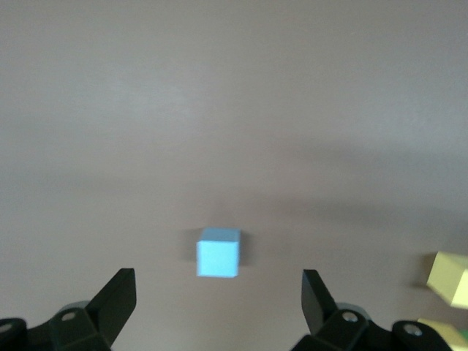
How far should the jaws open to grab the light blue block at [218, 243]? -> 6.6 centimeters
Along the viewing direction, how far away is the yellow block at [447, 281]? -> 45.2 centimeters
